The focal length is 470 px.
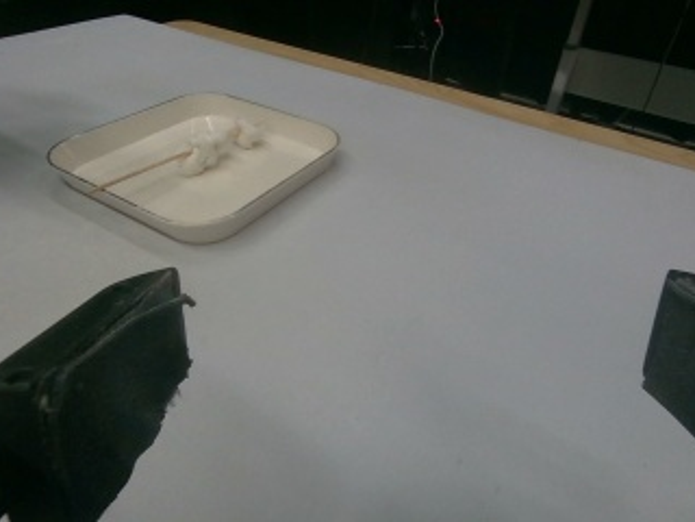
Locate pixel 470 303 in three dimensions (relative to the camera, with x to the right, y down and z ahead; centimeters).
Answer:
(6.3, 2.2, 23.8)

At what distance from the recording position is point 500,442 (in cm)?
18.0

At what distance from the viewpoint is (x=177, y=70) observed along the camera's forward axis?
48.3 cm

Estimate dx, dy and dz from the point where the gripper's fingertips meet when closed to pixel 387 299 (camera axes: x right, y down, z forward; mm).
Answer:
(7, 13, 127)

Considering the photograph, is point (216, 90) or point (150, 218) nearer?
point (150, 218)

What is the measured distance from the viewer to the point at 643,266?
264mm

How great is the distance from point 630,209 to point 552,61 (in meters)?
1.48

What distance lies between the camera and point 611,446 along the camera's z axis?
179mm

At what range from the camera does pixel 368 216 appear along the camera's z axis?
294 mm

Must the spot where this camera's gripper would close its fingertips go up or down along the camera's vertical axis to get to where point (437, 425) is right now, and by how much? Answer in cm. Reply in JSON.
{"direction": "down", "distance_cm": 5.8}

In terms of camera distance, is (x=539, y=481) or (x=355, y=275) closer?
(x=539, y=481)

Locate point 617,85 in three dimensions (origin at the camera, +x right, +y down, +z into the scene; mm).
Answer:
(867, -561, 1470)

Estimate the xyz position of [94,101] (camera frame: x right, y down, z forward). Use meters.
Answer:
(-0.219, -0.139, 0.417)

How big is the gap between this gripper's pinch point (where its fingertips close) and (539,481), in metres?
0.11

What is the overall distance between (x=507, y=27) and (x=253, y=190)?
1.59m

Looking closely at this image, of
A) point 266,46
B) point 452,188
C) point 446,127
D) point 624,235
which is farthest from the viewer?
point 266,46

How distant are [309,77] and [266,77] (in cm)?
4.4

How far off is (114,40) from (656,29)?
1538 millimetres

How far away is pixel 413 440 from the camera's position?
0.18m

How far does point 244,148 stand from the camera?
1.161 feet

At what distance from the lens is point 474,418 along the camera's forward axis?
0.19 m

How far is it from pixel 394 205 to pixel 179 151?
6.49 inches

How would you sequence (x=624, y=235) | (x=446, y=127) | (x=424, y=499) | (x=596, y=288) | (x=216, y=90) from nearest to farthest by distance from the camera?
(x=424, y=499), (x=596, y=288), (x=624, y=235), (x=446, y=127), (x=216, y=90)

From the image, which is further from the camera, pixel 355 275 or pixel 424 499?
pixel 355 275

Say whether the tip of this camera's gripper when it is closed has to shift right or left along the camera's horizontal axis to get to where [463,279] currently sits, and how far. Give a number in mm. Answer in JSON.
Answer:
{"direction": "right", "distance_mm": 49}

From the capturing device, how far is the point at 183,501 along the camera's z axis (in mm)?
161

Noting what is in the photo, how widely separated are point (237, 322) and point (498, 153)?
250 millimetres
